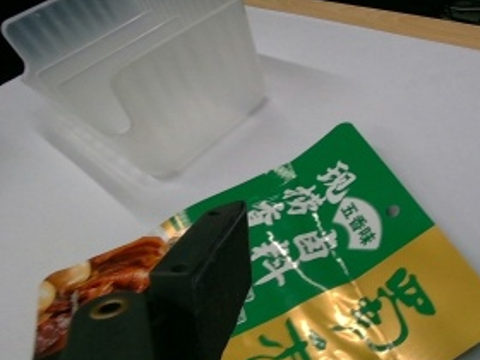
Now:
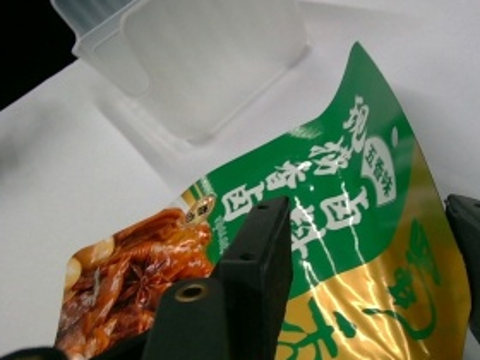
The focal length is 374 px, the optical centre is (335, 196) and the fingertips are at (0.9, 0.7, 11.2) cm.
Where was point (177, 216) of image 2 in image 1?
[158, 245]
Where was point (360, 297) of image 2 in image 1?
[330, 317]
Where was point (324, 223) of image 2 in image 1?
[298, 256]
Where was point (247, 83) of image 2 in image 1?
[213, 127]
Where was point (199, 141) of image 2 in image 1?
[165, 177]
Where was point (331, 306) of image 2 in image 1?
[305, 324]
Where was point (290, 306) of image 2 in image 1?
[270, 325]
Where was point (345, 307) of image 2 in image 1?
[317, 325]
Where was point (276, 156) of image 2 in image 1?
[252, 196]
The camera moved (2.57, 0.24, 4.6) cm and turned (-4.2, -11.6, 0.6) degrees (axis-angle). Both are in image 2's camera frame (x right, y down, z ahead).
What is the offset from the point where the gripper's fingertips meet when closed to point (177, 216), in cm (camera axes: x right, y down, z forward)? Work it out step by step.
Match in image 1: (158, 245)
Lens distortion: small
With the camera's turn undone = (158, 245) rotated by (4.2, 11.6, -0.6) degrees = (245, 216)
Disparity in x = 245 - 177 = 68 px
Pixels from centre = 245 - 335 = -90 px
Depth = (focal length * move right - pixels from centre * move ahead) / disparity = (374 * 2.57 - (-90) * 4.6) / 68 = (961.18 - (-414)) / 68 = 1375.18 / 68 = 20.2 cm
Right of the camera = (x - centre x) * depth / focal length = (177 - 335) * 20.2 / 374 = -8.5 cm
Down from the camera = (y - centre y) * depth / focal length = (216 - 196) * 20.2 / 374 = 1.1 cm
Offset = (right, down, depth) - fingertips = (-8.5, 1.1, 20.2) - (0.9, 0.7, 11.2) = (-9.4, 0.4, 9.0) cm
Between the fingers? no
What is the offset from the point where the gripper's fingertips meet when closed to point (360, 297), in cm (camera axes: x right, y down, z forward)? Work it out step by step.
Match in image 1: (330, 317)
Lens distortion: small
With the camera's turn undone = (330, 317) rotated by (4.2, 11.6, -0.6) degrees = (407, 289)
Disparity in x = 407 - 360 = 47 px
Pixels from centre = 407 - 335 = 72 px
Depth = (focal length * move right - pixels from centre * move ahead) / disparity = (374 * 2.57 - 72 * 4.6) / 47 = (961.18 - 331.2) / 47 = 629.98 / 47 = 13.4 cm
Right of the camera = (x - centre x) * depth / focal length = (360 - 335) * 13.4 / 374 = 0.9 cm
Down from the camera = (y - centre y) * depth / focal length = (297 - 196) * 13.4 / 374 = 3.6 cm
Offset = (right, down, depth) - fingertips = (0.9, 3.6, 13.4) - (0.9, 0.7, 11.2) = (0.0, 2.9, 2.2) cm
Between the fingers? no
